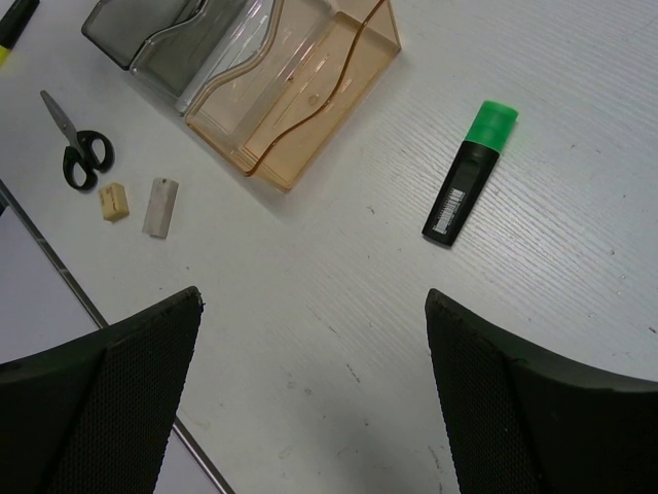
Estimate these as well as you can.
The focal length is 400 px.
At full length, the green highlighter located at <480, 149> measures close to 10 centimetres.
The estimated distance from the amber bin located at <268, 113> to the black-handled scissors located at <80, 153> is 22 centimetres.
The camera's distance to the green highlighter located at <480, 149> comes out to 28 centimetres.
